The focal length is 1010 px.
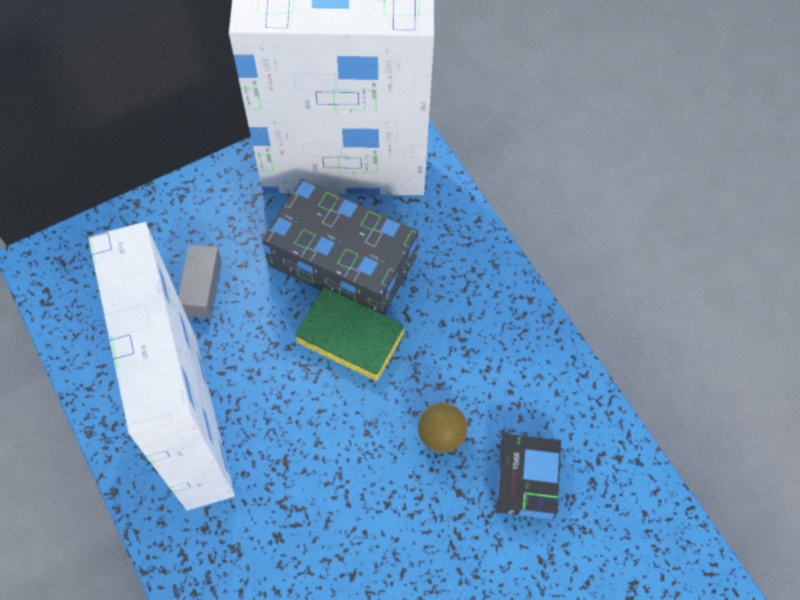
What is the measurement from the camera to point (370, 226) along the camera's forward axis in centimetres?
120.1

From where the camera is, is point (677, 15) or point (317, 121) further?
point (677, 15)

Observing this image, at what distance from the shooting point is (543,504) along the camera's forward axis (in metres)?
1.10

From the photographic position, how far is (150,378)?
890 mm

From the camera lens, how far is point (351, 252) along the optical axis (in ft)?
3.89

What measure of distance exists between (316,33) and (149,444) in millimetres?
440

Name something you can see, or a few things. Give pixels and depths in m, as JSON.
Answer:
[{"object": "box", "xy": [159, 367], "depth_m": 0.894}]

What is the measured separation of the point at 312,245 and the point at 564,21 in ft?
4.59

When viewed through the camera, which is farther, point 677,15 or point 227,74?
point 677,15

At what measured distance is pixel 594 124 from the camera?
7.341ft

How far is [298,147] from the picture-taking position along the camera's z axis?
3.956 ft

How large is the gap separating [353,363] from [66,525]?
0.93m

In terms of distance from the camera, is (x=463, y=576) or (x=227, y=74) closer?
(x=463, y=576)

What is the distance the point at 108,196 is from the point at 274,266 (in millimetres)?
483

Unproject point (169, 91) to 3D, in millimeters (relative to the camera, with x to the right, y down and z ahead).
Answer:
(-336, -304, 1468)

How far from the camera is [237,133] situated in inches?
64.44

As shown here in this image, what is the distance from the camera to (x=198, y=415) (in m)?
0.95

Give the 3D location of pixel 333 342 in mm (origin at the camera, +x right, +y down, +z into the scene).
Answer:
(-78, 50, 1186)
